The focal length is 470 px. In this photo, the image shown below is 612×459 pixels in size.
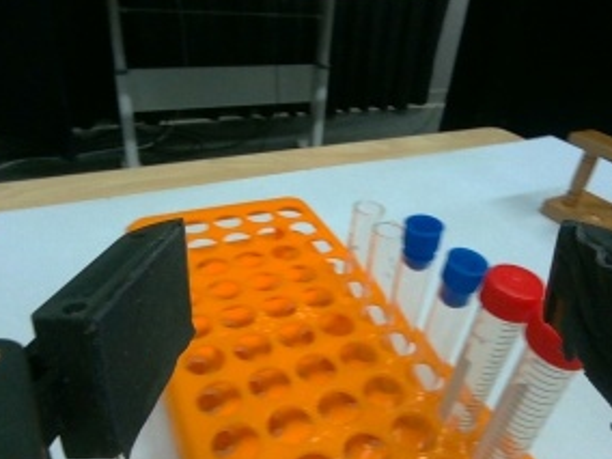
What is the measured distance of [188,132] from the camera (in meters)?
2.163

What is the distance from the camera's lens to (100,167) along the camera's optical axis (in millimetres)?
1823

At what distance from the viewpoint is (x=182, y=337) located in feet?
0.294

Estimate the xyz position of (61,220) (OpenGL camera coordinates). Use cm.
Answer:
(-19.7, 0.7, -38.5)

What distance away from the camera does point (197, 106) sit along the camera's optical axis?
5.885 feet

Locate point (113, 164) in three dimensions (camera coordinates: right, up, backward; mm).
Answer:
(-746, 251, -1844)

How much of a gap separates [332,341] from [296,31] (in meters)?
2.018

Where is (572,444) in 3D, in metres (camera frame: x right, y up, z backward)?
(0.142, -0.115, -0.241)

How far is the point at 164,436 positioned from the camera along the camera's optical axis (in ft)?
0.764

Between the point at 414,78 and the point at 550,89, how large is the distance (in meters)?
1.498

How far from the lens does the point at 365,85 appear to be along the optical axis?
252.1 centimetres

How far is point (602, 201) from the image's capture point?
460 millimetres

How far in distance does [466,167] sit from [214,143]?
1672mm

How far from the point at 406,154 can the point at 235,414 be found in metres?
0.491

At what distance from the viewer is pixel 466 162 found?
556 millimetres

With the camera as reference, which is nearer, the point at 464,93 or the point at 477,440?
the point at 477,440

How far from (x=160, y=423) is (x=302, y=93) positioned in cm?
184.1

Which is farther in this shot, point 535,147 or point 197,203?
point 535,147

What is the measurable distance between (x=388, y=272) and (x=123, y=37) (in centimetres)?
181.7

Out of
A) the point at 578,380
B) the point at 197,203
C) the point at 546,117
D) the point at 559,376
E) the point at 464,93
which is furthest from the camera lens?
the point at 464,93

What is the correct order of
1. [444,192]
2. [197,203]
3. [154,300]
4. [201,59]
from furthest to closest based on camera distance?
1. [201,59]
2. [444,192]
3. [197,203]
4. [154,300]

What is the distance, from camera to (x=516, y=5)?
1.296 meters

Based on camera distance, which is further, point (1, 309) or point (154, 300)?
point (1, 309)
